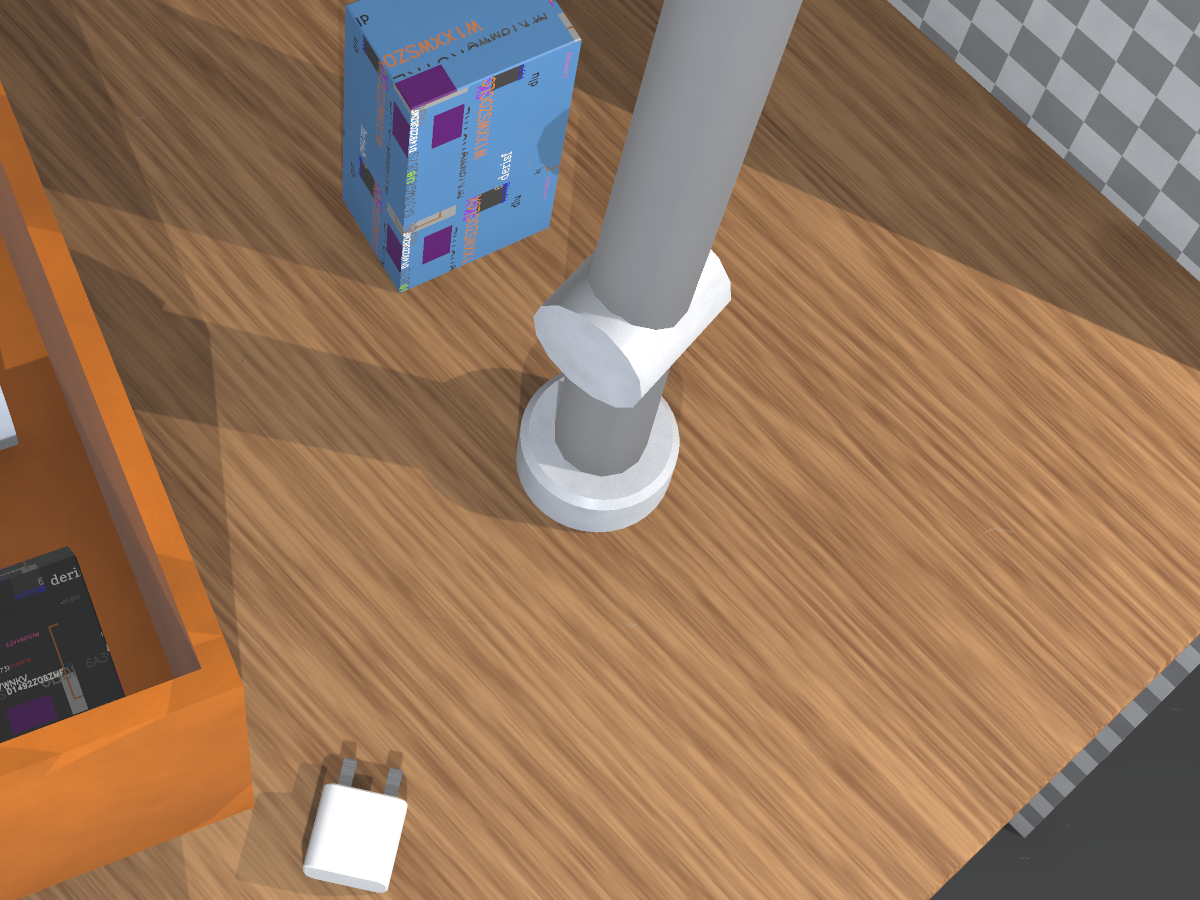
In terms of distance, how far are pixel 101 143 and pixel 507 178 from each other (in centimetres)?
23.0

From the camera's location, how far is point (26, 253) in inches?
41.57

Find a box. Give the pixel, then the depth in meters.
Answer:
[453,126], 1.077 meters

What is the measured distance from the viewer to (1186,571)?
3.868ft

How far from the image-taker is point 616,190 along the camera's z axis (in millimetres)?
921

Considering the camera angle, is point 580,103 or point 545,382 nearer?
point 545,382

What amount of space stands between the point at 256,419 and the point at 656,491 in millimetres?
207

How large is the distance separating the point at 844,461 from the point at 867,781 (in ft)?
0.564

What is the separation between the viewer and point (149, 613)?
1101 mm

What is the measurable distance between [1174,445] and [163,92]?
1.883 ft

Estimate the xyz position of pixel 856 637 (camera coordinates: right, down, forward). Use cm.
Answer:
(12.8, 9.4, 114.3)

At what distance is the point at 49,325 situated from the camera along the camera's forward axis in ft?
3.526

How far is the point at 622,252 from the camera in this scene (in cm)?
94.1

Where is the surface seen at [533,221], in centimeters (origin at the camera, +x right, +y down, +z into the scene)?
(-3.5, -12.1, 120.8)

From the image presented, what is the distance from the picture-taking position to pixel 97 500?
1.126m

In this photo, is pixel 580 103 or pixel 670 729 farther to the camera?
pixel 580 103

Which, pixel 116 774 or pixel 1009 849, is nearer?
pixel 116 774

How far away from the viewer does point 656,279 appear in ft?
3.112
